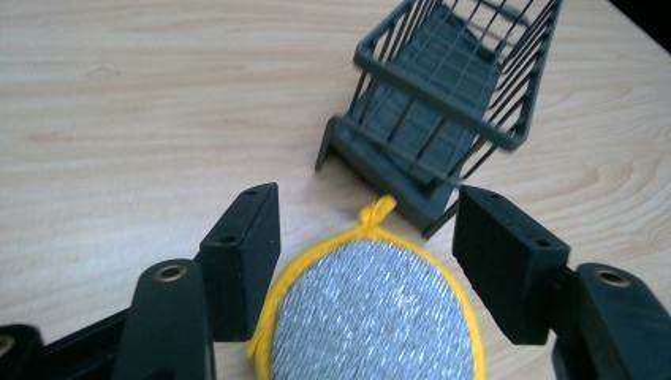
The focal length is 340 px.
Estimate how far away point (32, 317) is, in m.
0.164
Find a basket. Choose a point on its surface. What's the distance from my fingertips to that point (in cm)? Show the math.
Where the fingertips would meet: pixel (364, 213), depth ≈ 11.4 cm
Basket: pixel (450, 57), depth ≈ 30.2 cm
Forward = object depth - fingertip depth = 30.2 - 11.4 = 18.8 cm
Right of the fingertips ≈ 9.1 cm
Down from the fingertips ≈ -12.4 cm
Straight-line distance = sqrt(forward^2 + right^2 + down^2) = sqrt(18.8^2 + 9.1^2 + (-12.4)^2) = 24.3 cm
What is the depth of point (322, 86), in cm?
29.7
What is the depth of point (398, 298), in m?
0.177
